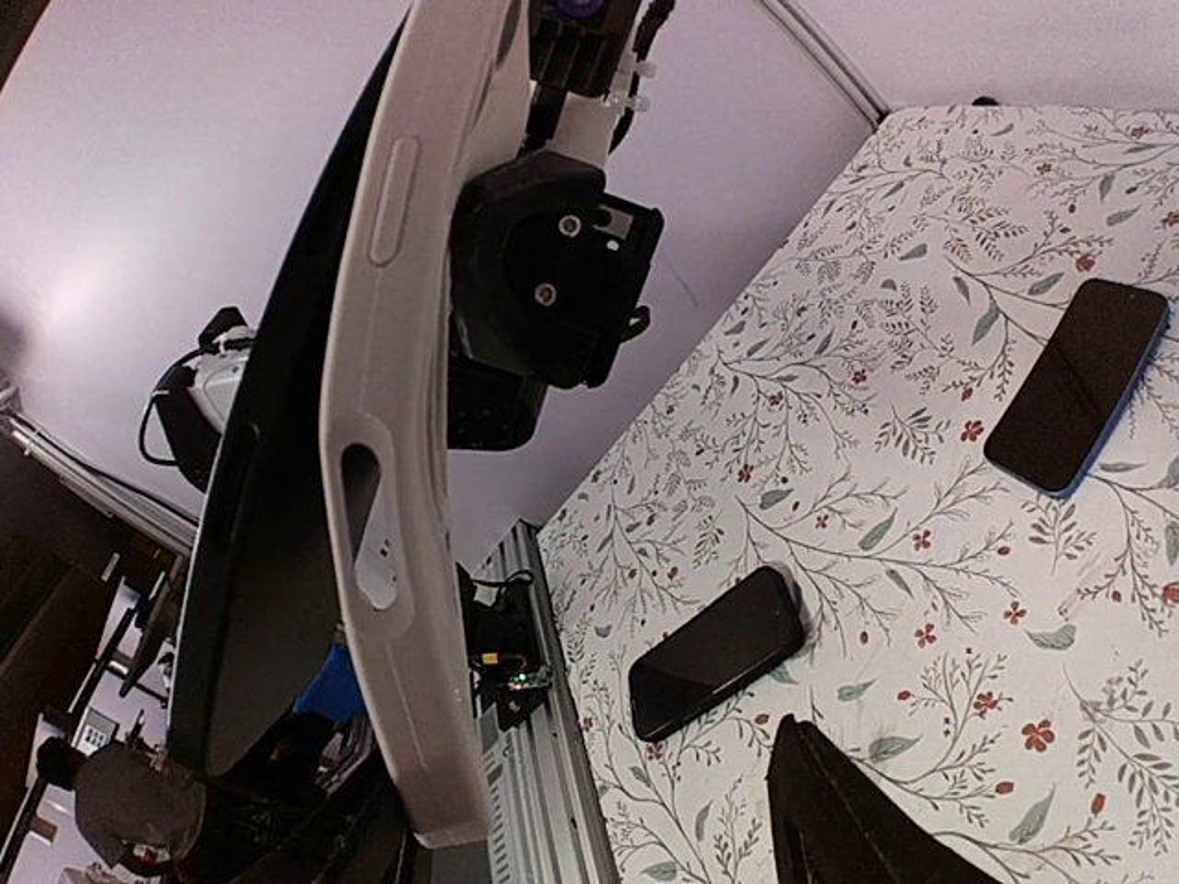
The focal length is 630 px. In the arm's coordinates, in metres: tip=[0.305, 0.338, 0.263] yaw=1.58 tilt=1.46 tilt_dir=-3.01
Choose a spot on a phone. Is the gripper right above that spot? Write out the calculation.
Phone: pixel (1050, 433)
Spot straight below the gripper: (601, 761)
Error right in the image ≈ 0.123 m
Error up in the image ≈ 0.194 m
Image right, in the arm's axes = (cos(yaw), sin(yaw)) = (cos(1.58), sin(1.58)) = (-0.009, 1.000)
Image up, in the arm's axes = (-sin(yaw), cos(yaw)) = (-1.000, -0.009)
Move = error right × image right + error up × image up = 0.123 × (-0.009, 1.000) + 0.194 × (-1.000, -0.009) = (-0.195, 0.121) m
Target = tip + move = (0.305, 0.338) + (-0.195, 0.121) = (0.110, 0.459) m
Distance to move = √((-0.195)² + 0.121²) = 0.229 m
Lined up (within 0.02 m)? 0.229 ≥ 0.02, so no
